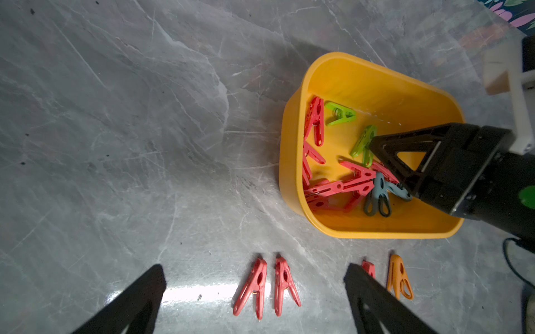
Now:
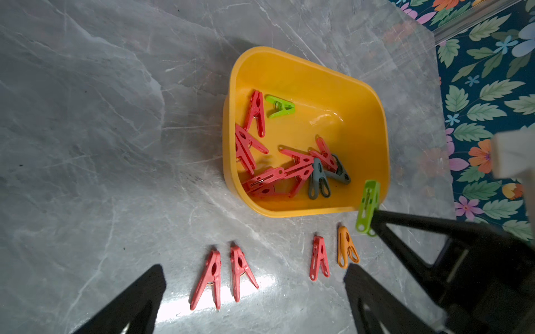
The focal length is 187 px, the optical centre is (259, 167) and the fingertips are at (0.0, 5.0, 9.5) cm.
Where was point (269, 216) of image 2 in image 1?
[321, 230]
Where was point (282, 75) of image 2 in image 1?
[351, 82]
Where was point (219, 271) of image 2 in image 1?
[265, 281]
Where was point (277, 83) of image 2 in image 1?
[341, 90]
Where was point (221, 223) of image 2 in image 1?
[269, 233]
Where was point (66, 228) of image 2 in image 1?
[136, 216]
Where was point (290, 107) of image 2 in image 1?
[351, 114]
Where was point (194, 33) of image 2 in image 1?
[263, 38]
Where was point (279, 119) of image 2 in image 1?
[337, 127]
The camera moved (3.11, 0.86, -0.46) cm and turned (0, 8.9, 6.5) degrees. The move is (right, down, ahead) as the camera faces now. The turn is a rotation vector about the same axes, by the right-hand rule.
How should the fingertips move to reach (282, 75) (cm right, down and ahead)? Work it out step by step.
Match in image 1: (351, 82)
Lens distortion: small
Corrected for the turn = (351, 82) rotated by (0, -8.9, -6.5) degrees = (308, 79)
Disparity in x = 308 − 282 = 26 px
Pixels from centre = 308 − 259 = 49 px
Depth = (focal length × move right − pixels from centre × move ahead) ÷ disparity = (187 × 3.11 − 49 × (-0.46)) ÷ 26 = (581.57 − (-22.54)) ÷ 26 = 604.11 ÷ 26 = 23.2 cm
Right of the camera ≈ 2.9 cm
Down from the camera ≈ -10.8 cm
Offset = (right, down, depth) − fingertips = (2.9, -10.8, 23.2) − (0.0, 5.0, 9.5) = (2.9, -15.8, 13.7) cm
Between the fingers? no
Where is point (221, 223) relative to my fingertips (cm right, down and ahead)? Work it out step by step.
Match in image 1: (269, 233)
Lens distortion: small
Corrected for the turn = (269, 233) rotated by (0, -8.9, -6.5) degrees = (247, 233)
Disparity in x = 247 − 221 = 26 px
Pixels from centre = 247 − 259 = -12 px
Depth = (focal length × move right − pixels from centre × move ahead) ÷ disparity = (187 × 3.11 − (-12) × (-0.46)) ÷ 26 = (581.57 − 5.52) ÷ 26 = 576.05 ÷ 26 = 22.2 cm
Right of the camera ≈ -4.5 cm
Down from the camera ≈ 6.2 cm
Offset = (right, down, depth) − fingertips = (-4.5, 6.2, 22.2) − (0.0, 5.0, 9.5) = (-4.5, 1.2, 12.7) cm
Between the fingers? no
